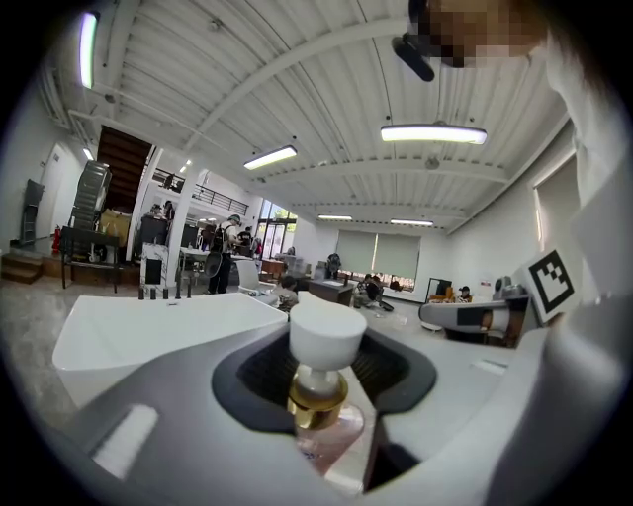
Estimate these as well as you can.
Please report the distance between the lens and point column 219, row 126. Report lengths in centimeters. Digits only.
167.6
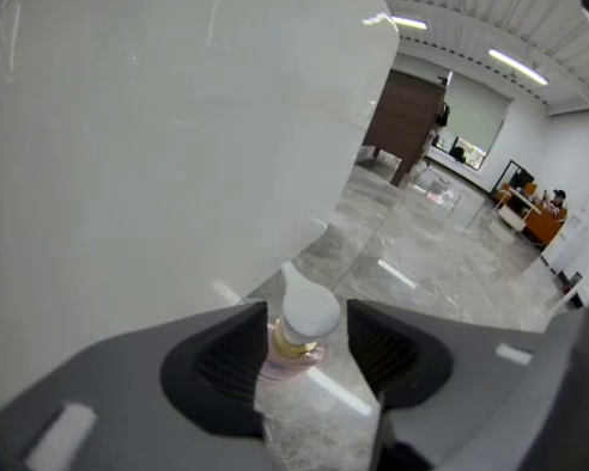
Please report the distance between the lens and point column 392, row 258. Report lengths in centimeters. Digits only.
56.7
